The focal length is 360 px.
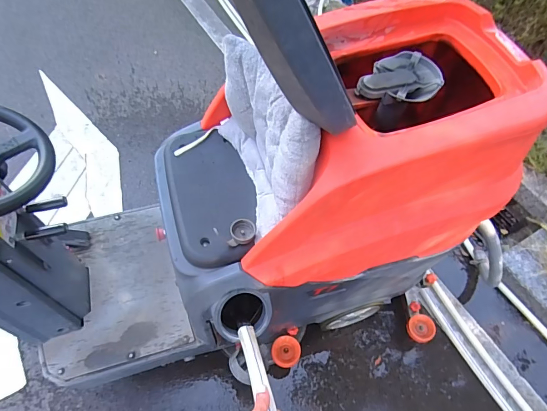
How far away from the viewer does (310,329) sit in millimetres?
1430

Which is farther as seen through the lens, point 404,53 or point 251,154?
point 251,154

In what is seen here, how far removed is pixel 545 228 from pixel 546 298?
340 mm

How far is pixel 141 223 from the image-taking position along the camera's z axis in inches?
50.45

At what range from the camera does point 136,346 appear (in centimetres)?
106.8

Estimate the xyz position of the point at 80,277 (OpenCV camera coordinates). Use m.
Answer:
(-0.584, 0.218, 1.101)

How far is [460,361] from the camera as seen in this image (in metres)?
1.378

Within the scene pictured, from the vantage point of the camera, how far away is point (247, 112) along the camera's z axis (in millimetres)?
871

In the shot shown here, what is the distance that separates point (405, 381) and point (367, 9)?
48.93 inches

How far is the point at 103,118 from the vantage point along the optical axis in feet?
6.565

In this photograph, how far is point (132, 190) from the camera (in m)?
1.769

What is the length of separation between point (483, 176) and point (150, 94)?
1.886 m

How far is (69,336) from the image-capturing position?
106.0 cm

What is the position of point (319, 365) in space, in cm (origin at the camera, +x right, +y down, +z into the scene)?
(17.1, 59.4, 134.8)

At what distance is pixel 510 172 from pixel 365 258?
36.9 cm

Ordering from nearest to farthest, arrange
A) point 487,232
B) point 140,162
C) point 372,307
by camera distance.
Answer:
point 487,232, point 372,307, point 140,162

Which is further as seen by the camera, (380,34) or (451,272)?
(451,272)

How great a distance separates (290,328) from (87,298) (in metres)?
0.659

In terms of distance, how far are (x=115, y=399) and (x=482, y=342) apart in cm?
138.3

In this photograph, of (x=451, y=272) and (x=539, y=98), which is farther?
(x=451, y=272)

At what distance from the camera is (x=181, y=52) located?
2.372 m

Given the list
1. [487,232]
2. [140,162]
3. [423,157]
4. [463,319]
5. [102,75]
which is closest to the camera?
[423,157]

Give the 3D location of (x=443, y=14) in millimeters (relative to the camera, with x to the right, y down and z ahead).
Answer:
(391, -439, 838)
